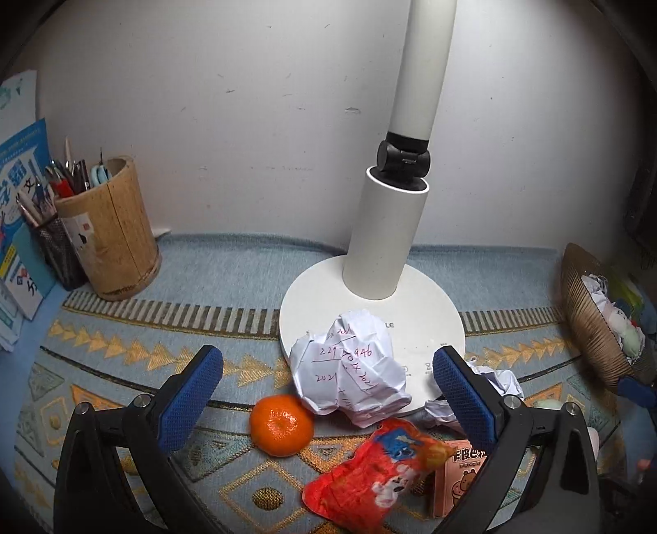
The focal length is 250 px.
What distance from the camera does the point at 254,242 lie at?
300mm

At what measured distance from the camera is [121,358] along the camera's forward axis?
0.165 meters

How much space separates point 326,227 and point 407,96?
0.197m

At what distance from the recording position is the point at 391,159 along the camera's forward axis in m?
0.151

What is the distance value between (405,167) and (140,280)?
0.914ft

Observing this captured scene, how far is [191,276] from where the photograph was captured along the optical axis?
25.1 cm

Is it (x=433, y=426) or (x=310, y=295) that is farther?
(x=310, y=295)

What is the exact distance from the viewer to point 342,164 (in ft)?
0.834

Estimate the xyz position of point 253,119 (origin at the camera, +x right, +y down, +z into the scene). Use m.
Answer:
(-0.076, -0.156, 0.213)

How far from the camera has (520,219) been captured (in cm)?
30.2

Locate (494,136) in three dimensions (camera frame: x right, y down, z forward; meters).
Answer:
(0.197, -0.164, 0.221)

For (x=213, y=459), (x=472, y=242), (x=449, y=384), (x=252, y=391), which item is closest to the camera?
(x=449, y=384)

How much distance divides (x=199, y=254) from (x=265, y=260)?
8.5 cm

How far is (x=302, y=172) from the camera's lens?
0.848 ft

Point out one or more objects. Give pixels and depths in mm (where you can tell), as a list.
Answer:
- orange mandarin (281, 424): 130 mm
- crumpled white paper ball (349, 370)

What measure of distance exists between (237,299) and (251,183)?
12.9 centimetres

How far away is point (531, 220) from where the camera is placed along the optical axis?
0.303 meters
